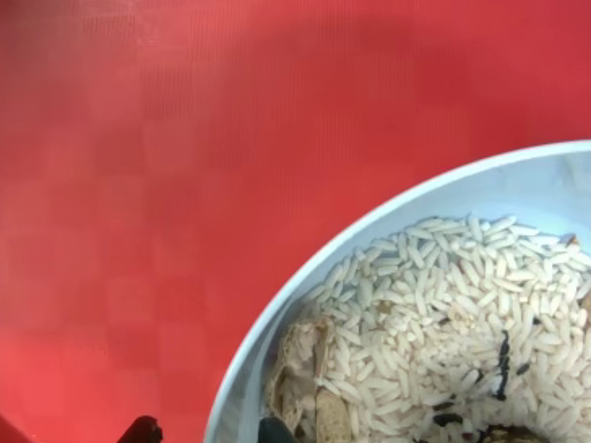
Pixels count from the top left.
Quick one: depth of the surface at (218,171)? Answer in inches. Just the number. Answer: 5.0
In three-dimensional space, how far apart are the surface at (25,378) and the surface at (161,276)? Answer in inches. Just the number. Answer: 1.9
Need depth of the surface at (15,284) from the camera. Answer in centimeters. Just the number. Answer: 12.5
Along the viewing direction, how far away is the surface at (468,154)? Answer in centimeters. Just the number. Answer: 13.1
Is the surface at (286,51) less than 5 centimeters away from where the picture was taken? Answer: no
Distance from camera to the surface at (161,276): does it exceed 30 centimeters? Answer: no
